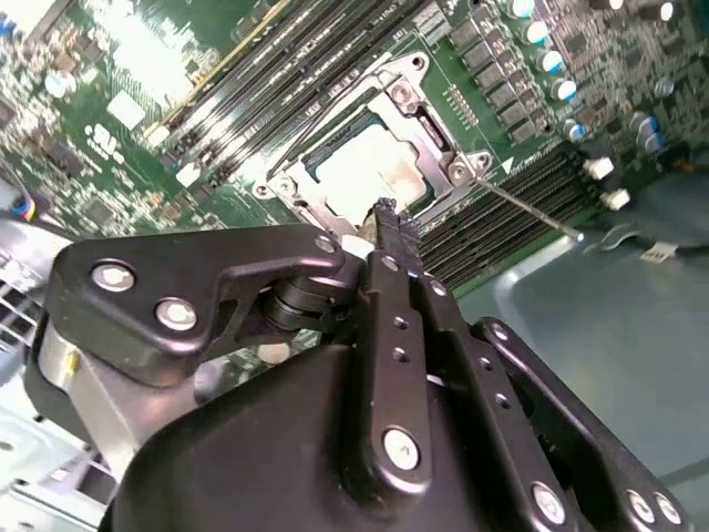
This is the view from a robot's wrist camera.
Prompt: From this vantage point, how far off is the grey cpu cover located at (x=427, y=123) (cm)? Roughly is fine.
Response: about 20 centimetres

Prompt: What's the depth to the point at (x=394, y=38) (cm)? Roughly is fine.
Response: about 18 centimetres

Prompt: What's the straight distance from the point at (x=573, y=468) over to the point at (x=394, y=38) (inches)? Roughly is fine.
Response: about 7 inches

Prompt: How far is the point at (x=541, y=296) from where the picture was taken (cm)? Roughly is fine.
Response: about 22 centimetres

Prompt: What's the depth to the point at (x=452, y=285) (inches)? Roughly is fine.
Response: about 10 inches

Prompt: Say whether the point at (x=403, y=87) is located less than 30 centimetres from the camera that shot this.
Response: yes

